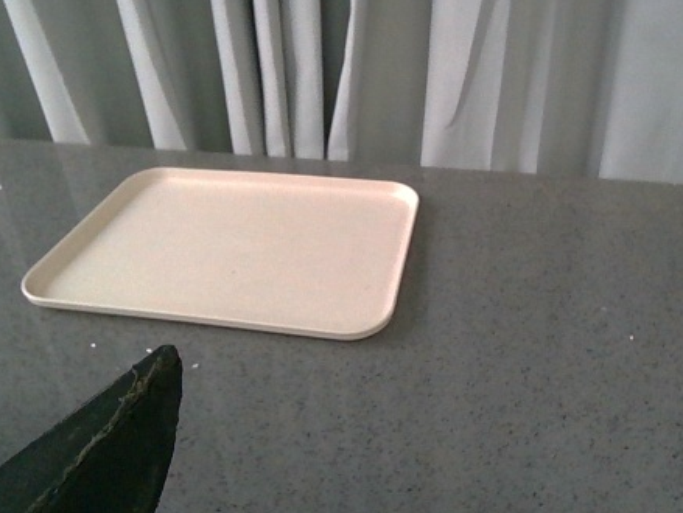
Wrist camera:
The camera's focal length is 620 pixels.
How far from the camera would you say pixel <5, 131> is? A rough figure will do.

81 centimeters

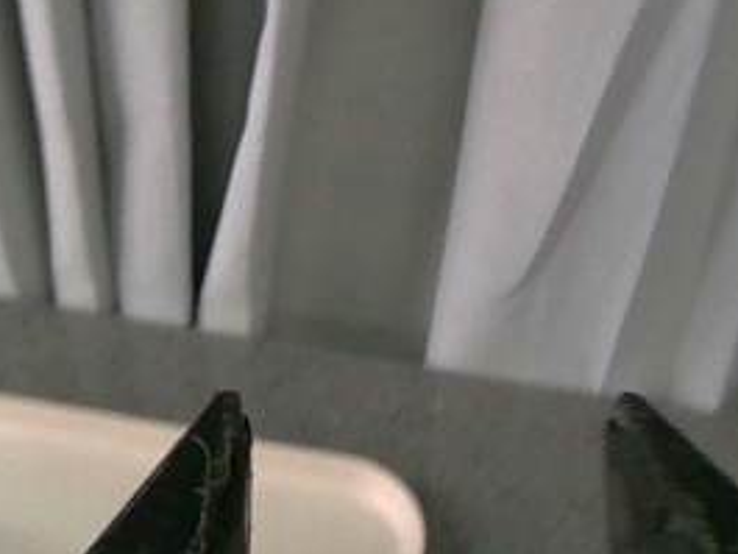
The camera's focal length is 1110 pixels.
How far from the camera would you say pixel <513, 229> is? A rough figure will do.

43 centimeters

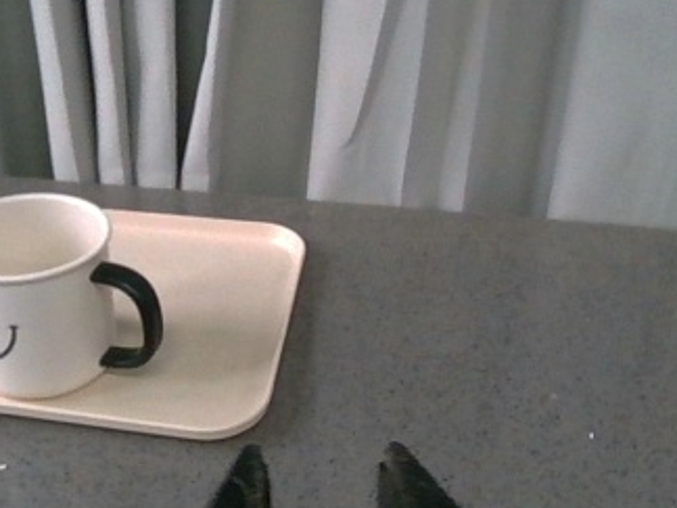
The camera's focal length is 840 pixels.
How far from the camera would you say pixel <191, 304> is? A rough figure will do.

54 centimeters

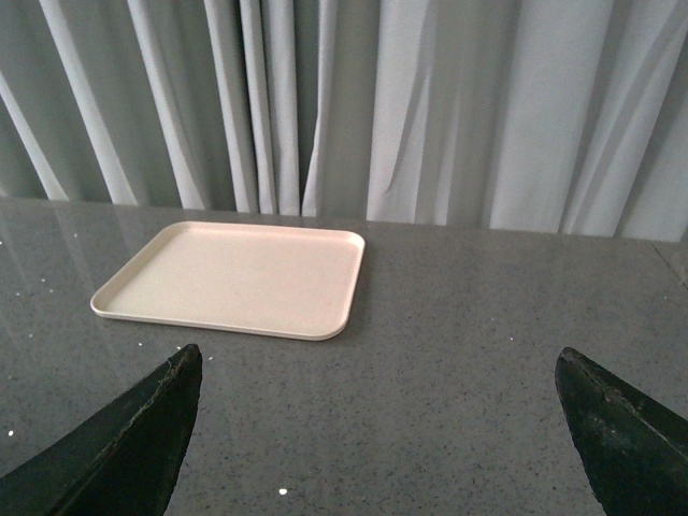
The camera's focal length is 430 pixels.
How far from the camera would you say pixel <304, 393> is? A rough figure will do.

39 centimeters

